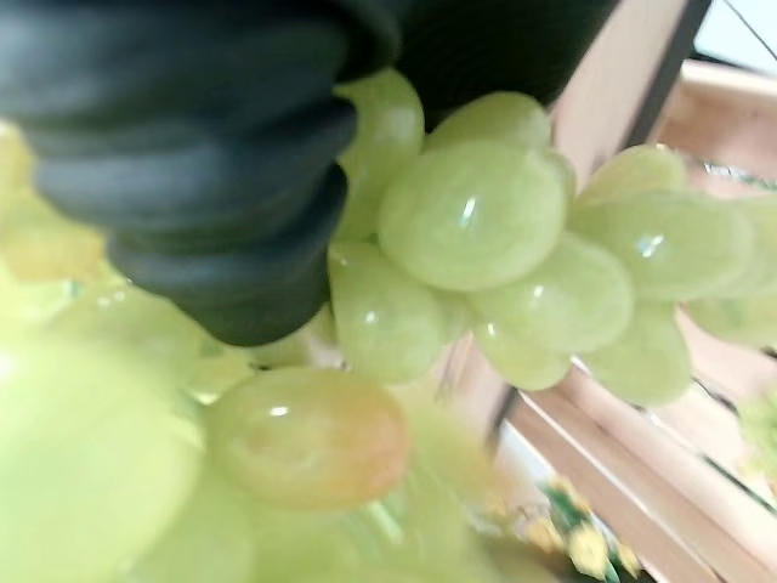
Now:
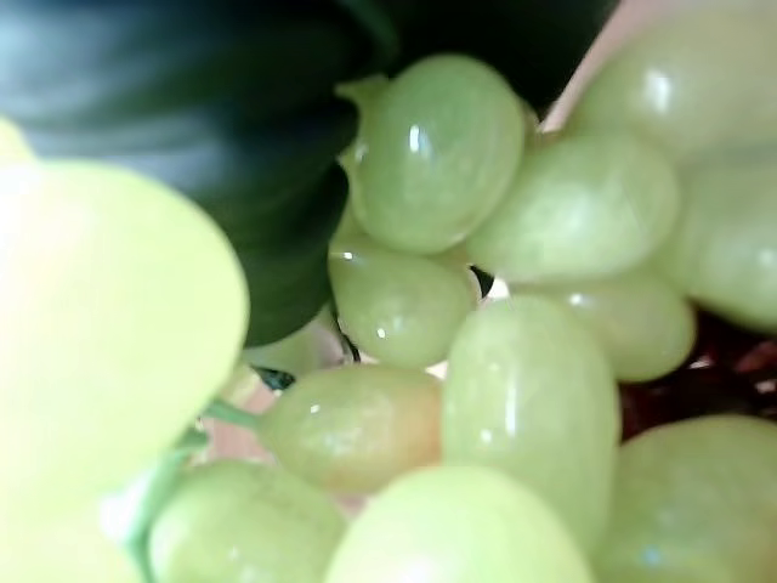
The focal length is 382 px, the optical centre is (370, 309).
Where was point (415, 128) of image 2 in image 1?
moved
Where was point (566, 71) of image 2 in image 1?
on the gripper
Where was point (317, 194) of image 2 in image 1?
on the gripper
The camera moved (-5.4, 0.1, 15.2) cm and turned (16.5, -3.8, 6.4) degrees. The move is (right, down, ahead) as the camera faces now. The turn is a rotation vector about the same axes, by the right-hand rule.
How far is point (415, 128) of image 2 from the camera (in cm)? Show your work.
In image 1: it moved, so can't triangulate
Depth by eye ~ 6.3 cm
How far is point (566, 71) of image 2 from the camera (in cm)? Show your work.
In image 1: it moves with the camera, so can't triangulate
Depth by eye ~ 7.9 cm
